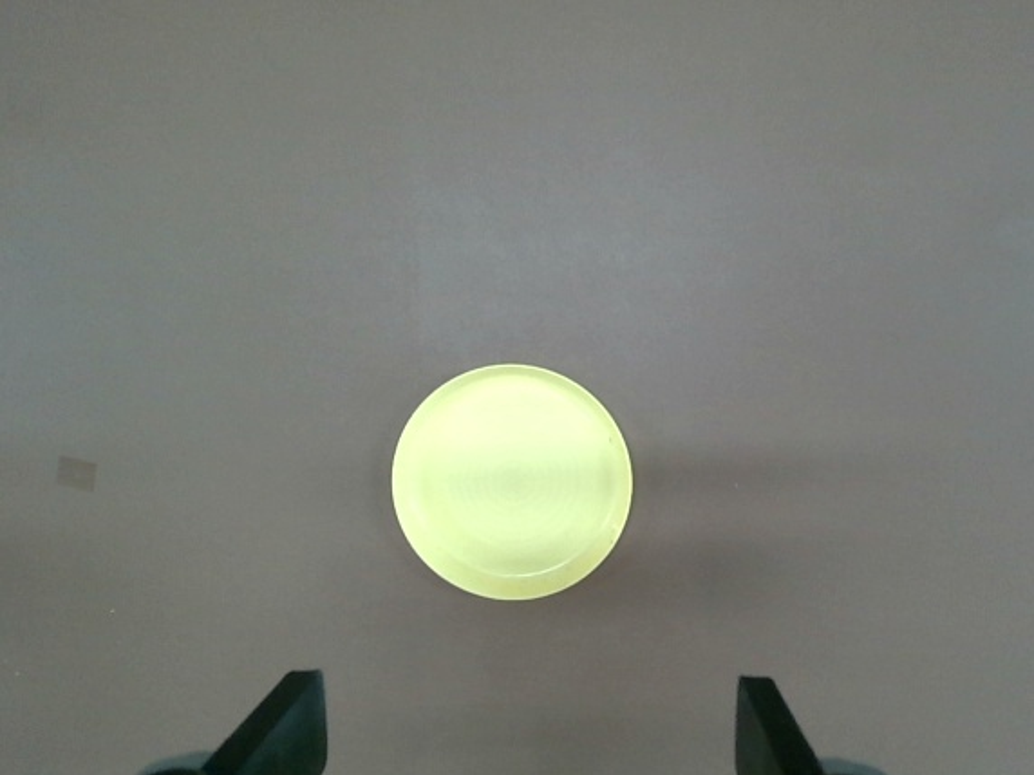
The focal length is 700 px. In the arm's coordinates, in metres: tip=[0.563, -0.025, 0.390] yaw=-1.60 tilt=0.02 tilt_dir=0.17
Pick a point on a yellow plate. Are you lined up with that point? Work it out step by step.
Yellow plate: at (512, 461)
Where the gripper would land: (566, 463)
Gap right in the image ≈ -0.043 m
Gap up in the image ≈ 0.002 m
Image right, in the arm's axes = (cos(yaw), sin(yaw)) = (cos(-1.60), sin(-1.60)) = (-0.029, -1.000)
Image up, in the arm's axes = (-sin(yaw), cos(yaw)) = (1.000, -0.029)
Move = gap right * image right + gap up * image up = -0.043 * (-0.029, -1.000) + 0.002 * (1.000, -0.029) = (0.003, 0.043) m
Target = tip + move = (0.563, -0.025) + (0.003, 0.043) = (0.566, 0.018) m
Length of the move = sqrt(0.003^2 + 0.043^2) = 0.043 m
Lined up (within 0.02 m)? 0.043 >= 0.02, so no
